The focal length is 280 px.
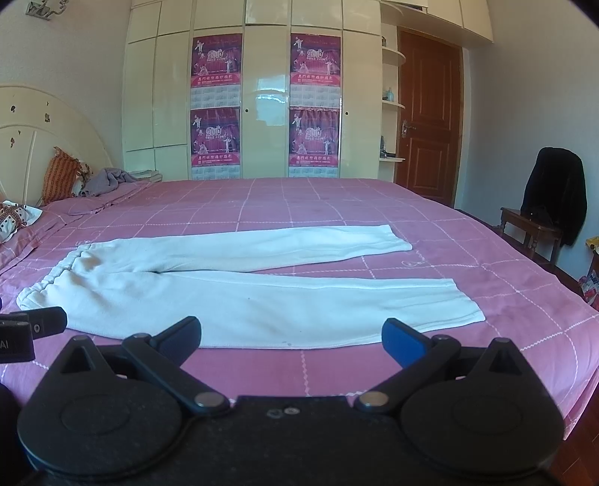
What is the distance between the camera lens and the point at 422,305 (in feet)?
1.26

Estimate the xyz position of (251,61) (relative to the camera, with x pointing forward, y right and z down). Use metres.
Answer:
(1.728, -0.319, -1.460)

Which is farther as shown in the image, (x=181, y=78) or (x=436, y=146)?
(x=436, y=146)

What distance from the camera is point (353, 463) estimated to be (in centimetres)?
3.8

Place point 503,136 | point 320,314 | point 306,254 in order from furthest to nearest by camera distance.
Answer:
point 503,136 > point 306,254 > point 320,314

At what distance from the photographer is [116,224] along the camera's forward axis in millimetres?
779

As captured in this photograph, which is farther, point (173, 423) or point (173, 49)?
point (173, 49)

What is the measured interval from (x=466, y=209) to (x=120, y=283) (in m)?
3.25

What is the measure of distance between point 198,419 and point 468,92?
3554mm

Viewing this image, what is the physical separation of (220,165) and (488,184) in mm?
2587

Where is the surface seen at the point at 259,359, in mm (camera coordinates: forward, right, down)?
(305, -40, 123)

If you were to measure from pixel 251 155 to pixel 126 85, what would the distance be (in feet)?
4.15

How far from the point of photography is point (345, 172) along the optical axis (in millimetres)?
2161

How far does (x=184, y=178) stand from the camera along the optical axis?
2.05 meters

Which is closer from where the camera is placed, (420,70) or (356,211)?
(356,211)

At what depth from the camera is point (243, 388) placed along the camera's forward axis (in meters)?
0.26

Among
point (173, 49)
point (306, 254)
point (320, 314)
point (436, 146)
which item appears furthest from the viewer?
point (436, 146)

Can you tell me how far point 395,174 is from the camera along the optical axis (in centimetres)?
262.5

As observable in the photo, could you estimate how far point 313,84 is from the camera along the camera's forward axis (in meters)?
1.85

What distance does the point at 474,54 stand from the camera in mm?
2017

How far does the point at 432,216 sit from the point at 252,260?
2.084 feet

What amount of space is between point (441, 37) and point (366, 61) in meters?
1.36

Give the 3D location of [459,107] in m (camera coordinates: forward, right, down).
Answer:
(2.399, 1.857, -1.644)
